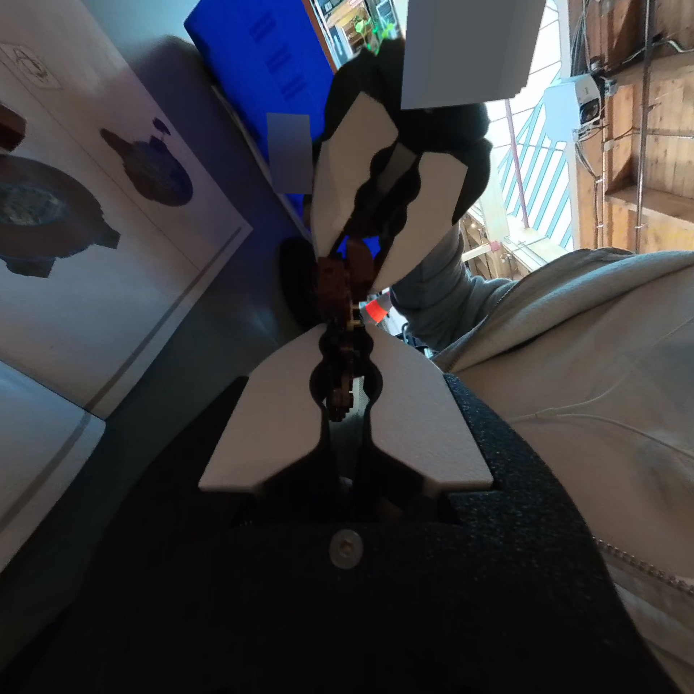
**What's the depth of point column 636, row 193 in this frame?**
approximately 3214 mm

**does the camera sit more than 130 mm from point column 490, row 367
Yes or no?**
yes

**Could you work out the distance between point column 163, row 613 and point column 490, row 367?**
approximately 280 mm

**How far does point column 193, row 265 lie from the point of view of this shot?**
approximately 174 mm

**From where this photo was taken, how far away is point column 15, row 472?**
approximately 77 mm

